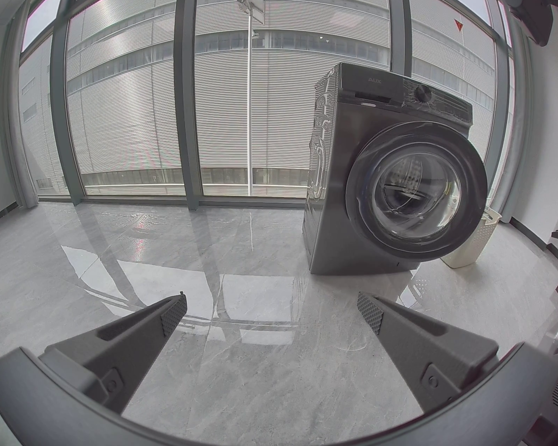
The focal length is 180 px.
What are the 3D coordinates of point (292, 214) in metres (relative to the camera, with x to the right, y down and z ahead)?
(0.100, -0.061, 1.337)

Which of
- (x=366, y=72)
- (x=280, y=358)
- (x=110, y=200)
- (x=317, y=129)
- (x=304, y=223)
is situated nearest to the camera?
(x=366, y=72)

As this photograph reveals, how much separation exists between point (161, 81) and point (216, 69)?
0.422 meters

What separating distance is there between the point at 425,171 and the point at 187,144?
51.85 inches

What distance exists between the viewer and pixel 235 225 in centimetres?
118.1

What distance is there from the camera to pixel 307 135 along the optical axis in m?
1.203

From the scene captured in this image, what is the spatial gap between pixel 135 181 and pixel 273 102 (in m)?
1.363

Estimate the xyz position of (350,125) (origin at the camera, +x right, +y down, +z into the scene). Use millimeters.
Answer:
(222, -292, 488)

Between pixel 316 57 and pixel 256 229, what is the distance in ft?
3.985

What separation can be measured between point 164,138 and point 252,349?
1.449 meters

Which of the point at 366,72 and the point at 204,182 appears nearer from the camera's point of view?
the point at 366,72

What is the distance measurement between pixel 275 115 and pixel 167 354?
1400mm

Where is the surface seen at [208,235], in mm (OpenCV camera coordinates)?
(-431, 81, 1068)

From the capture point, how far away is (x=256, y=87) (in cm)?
100.9

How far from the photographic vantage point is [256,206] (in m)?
1.407

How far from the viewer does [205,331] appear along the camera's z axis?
575 mm

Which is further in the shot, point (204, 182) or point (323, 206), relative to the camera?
point (204, 182)

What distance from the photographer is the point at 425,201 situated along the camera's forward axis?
2.071ft

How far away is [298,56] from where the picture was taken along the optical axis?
896 mm

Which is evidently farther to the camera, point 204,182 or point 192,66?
point 204,182

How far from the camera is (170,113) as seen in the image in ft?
3.401

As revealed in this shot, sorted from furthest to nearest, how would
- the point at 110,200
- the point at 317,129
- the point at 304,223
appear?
the point at 110,200 > the point at 304,223 > the point at 317,129

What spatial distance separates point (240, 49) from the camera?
857mm
